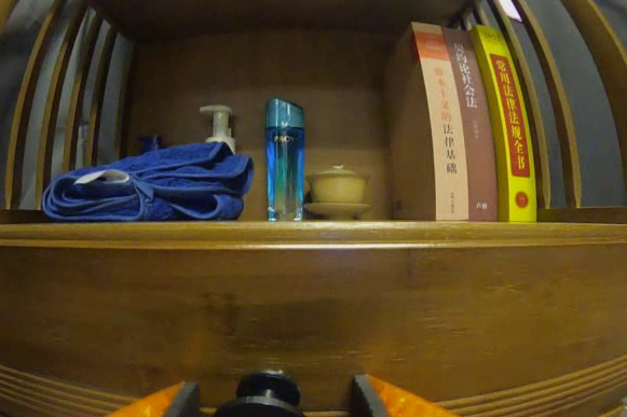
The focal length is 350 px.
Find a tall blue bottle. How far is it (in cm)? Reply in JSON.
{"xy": [285, 149], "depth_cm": 46.2}
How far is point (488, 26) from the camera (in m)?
0.324
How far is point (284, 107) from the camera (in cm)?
44.8
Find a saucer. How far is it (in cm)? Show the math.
Pixel: (338, 211)
Edges: (308, 211), (366, 211)
Size in the image = 366 - 308 = 58 px
Real size ≈ 7.6 cm
Distance = focal length * real size / size in the image = 350 * 7.6 / 58 = 45.9 cm
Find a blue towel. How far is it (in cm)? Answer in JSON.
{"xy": [185, 181], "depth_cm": 28.4}
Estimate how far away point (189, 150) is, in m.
0.335
